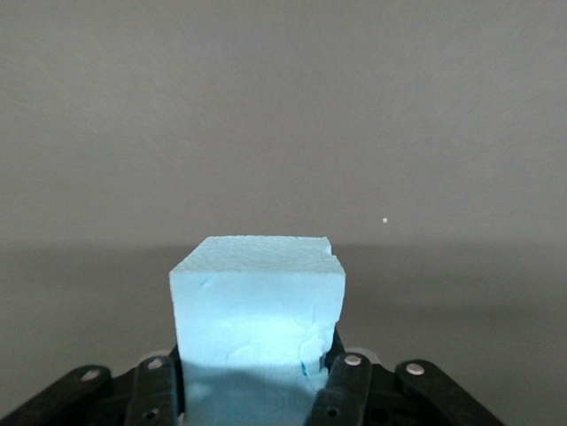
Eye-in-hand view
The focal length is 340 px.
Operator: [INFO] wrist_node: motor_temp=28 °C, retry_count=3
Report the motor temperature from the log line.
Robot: 28 °C
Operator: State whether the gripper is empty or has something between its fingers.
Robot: The gripper has something between its fingers.
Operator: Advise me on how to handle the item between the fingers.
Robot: Grip it gently on its two sides, as it looks like foam and its edge is already chipped.
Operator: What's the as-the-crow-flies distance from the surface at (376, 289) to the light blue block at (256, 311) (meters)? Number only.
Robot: 0.162
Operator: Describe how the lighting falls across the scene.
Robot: Dim background, bright patch in front
